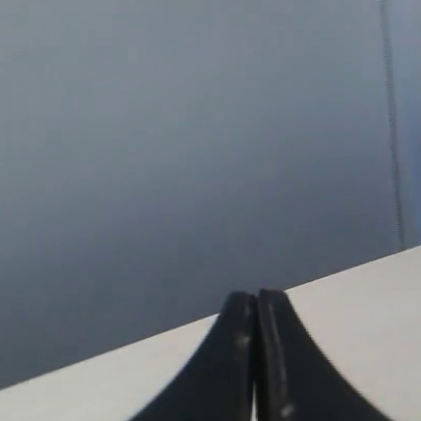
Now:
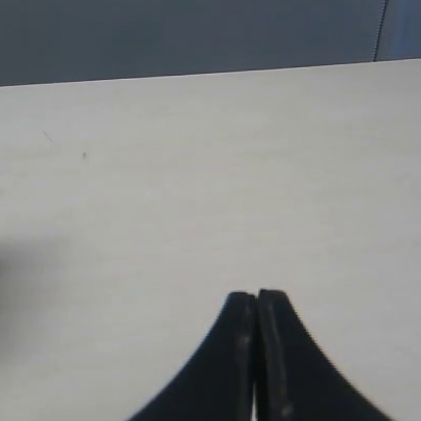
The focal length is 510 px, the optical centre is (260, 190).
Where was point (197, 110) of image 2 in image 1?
hidden
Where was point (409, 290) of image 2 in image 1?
out of view
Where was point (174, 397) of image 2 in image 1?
on the gripper
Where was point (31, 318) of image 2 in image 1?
out of view
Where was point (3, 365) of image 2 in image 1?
out of view
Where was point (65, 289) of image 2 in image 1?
out of view
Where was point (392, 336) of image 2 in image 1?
out of view
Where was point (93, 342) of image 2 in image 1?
out of view
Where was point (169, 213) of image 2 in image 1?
out of view
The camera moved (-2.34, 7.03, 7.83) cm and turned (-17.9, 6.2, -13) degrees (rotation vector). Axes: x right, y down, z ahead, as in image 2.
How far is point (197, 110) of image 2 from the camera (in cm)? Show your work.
Same point in image 1: hidden, so can't triangulate
Depth by eye ≈ 57.1 cm
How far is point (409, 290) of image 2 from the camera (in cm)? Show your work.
Same point in image 1: out of view, so can't triangulate
Depth by eye ≈ 35.8 cm
